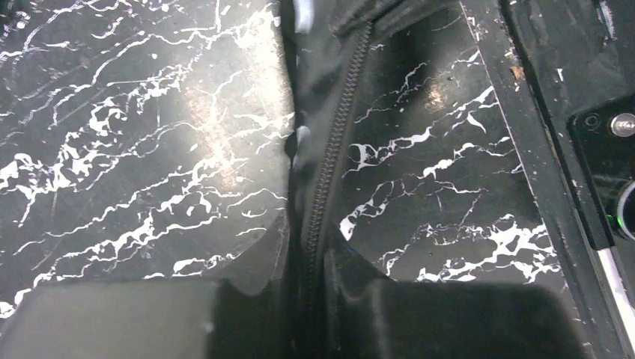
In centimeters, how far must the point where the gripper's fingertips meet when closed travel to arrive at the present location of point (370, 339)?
10.5

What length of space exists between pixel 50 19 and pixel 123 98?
0.383 feet

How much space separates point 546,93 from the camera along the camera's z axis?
0.291m

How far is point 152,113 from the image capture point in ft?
1.129

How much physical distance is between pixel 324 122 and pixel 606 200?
0.321 meters

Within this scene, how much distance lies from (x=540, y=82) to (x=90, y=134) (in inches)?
18.12

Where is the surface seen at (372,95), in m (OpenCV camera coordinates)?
(0.058, -0.083, 0.308)

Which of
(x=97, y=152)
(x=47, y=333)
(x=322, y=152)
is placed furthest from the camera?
(x=97, y=152)

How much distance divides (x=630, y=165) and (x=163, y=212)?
0.450 m

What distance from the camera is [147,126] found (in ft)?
1.139

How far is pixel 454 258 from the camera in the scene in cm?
31.8

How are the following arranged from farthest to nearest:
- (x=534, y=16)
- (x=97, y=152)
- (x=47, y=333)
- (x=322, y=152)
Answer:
(x=97, y=152) > (x=534, y=16) > (x=322, y=152) > (x=47, y=333)

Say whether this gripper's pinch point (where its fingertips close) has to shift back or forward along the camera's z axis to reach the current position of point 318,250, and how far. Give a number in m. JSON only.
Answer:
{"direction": "back", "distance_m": 0.047}

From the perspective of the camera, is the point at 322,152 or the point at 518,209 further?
the point at 518,209

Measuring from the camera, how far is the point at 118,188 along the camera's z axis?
363 millimetres

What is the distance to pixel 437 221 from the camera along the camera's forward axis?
0.316 metres

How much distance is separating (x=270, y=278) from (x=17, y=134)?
451mm

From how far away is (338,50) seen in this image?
11.1 cm

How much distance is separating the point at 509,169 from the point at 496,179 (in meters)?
0.015

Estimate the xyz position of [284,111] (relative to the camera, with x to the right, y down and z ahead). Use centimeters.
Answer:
(-2.7, -7.1, 32.4)

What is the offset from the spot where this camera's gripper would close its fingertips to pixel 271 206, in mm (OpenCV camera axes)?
(-39, 7, 190)

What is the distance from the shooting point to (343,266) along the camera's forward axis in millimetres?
87

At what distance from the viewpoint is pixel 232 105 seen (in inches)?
12.99

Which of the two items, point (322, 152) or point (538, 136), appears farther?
point (538, 136)

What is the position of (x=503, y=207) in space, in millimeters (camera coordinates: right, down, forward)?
(182, 23, 305)

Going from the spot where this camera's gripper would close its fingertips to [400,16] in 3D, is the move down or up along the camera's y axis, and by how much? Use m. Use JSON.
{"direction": "up", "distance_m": 0.068}

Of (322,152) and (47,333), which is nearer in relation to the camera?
(47,333)
